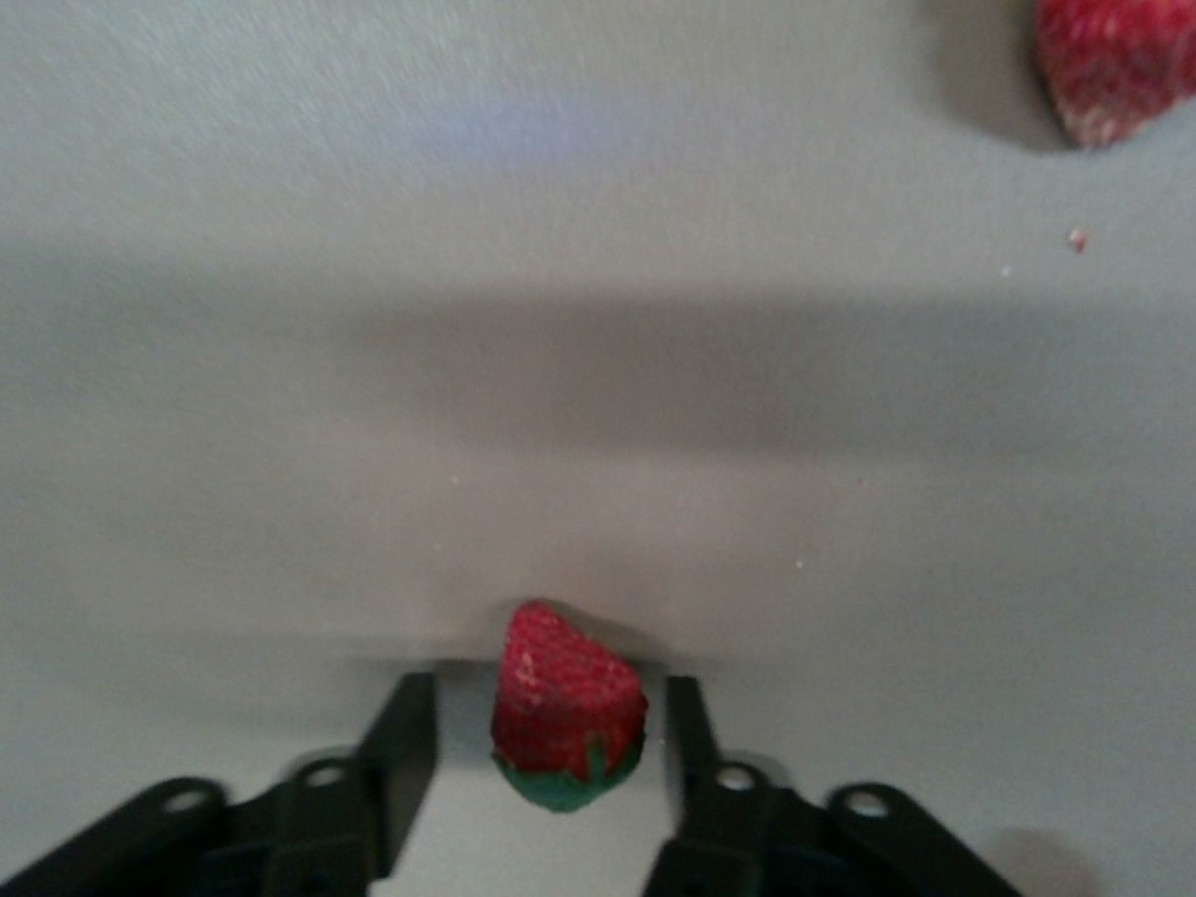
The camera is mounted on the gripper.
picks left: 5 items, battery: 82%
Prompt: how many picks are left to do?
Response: there are 5 items left to pick.

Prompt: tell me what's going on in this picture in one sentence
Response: a black gripper is open around a red strawberry with a green leafy end on a grey surface, with another red one partly cut off at the top right corner.

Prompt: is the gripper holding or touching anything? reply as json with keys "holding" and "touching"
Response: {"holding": null, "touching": null}

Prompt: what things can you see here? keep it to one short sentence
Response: two red strawberry-like fruits, a black two-fingered gripper and a plain grey surface with a few tiny specks.

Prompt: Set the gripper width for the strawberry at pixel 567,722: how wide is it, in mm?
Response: 29

